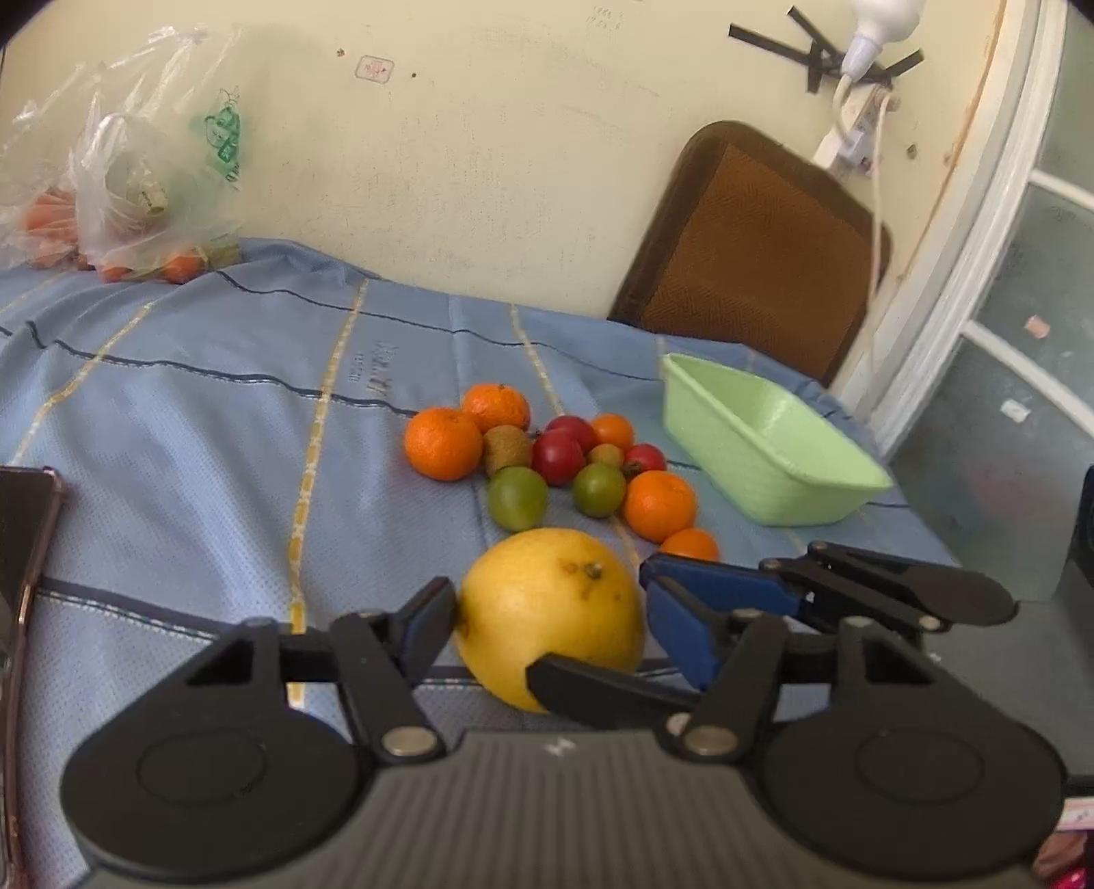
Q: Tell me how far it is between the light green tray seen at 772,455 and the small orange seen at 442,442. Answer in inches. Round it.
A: 8
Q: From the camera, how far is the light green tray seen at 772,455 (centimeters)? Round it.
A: 30
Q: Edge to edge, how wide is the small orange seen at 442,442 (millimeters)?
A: 39
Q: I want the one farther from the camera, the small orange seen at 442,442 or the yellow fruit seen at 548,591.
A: small orange
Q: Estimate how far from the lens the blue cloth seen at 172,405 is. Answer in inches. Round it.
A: 8
